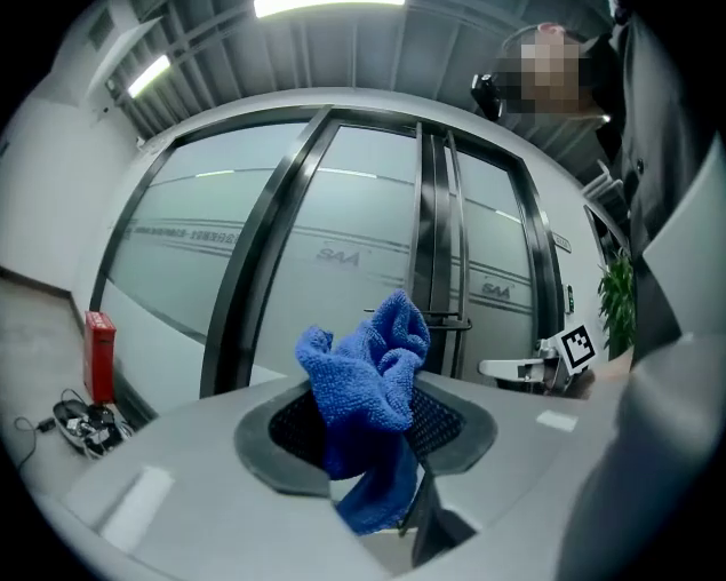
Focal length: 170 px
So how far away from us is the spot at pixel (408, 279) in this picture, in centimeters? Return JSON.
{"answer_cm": 72.8}

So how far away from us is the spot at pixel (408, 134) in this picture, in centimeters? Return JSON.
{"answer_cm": 100.2}

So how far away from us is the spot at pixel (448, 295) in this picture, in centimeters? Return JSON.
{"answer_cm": 72.6}

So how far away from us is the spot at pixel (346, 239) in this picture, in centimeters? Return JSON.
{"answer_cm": 79.1}

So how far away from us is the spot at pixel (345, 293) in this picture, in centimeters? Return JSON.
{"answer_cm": 73.5}

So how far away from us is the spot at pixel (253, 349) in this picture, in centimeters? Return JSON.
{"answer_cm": 65.8}

